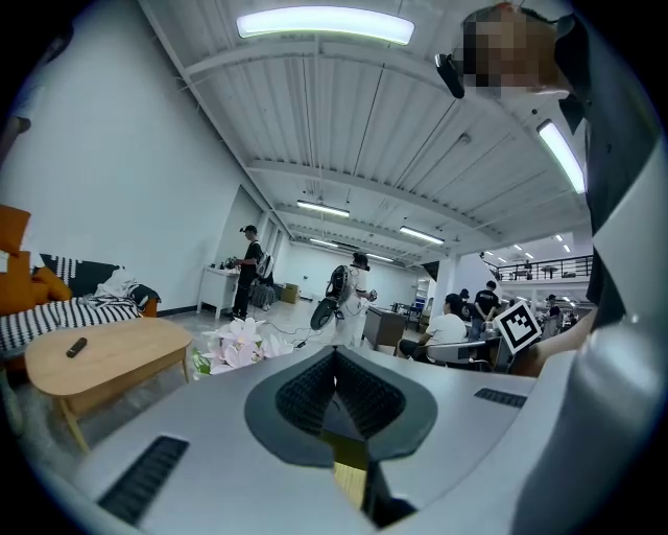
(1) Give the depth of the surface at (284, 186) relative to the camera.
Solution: Its depth is about 3250mm.
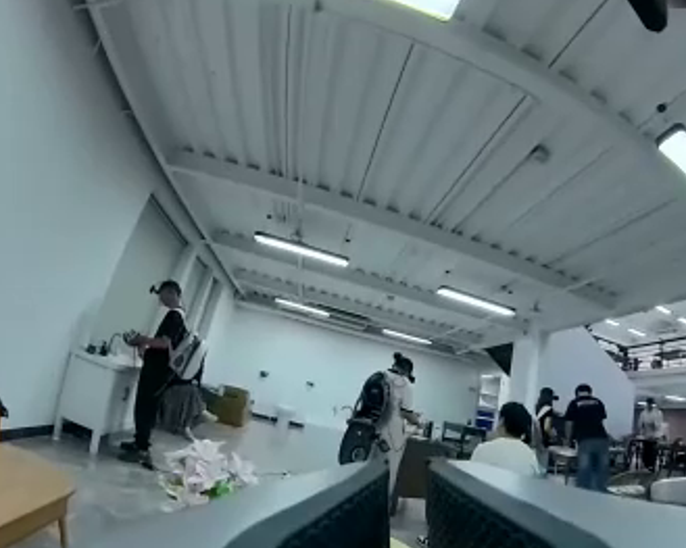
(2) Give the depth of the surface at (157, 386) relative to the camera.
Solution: Its depth is about 2624mm.
